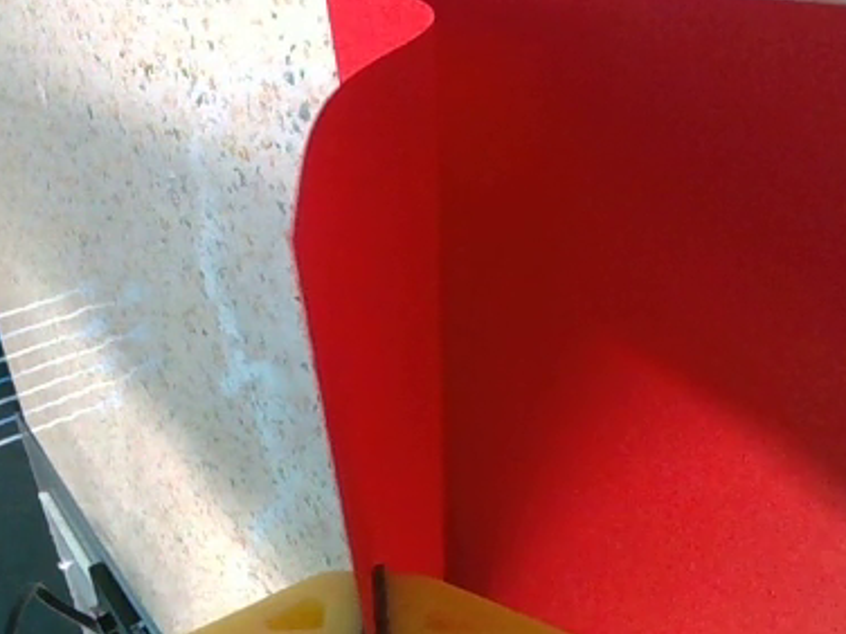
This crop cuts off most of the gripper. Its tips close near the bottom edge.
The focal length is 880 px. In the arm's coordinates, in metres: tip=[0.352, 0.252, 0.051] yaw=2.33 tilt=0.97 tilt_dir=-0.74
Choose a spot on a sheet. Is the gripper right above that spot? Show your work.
Sheet: pixel (700, 306)
Spot straight below the gripper: (622, 480)
Error right in the image ≈ 0.006 m
Error up in the image ≈ 0.028 m
Image right, in the arm's axes = (cos(yaw), sin(yaw)) = (cos(2.33), sin(2.33)) = (-0.688, 0.725)
Image up, in the arm's axes = (-sin(yaw), cos(yaw)) = (-0.725, -0.688)
Move = error right × image right + error up × image up = 0.006 × (-0.688, 0.725) + 0.028 × (-0.725, -0.688) = (-0.024, -0.015) m
Goal = tip + move = (0.352, 0.252) + (-0.024, -0.015) = (0.328, 0.237) m
Length of the move = √((-0.024)² + (-0.015)²) = 0.028 m
Lined up (within 0.02 m)? 0.028 ≥ 0.02, so no
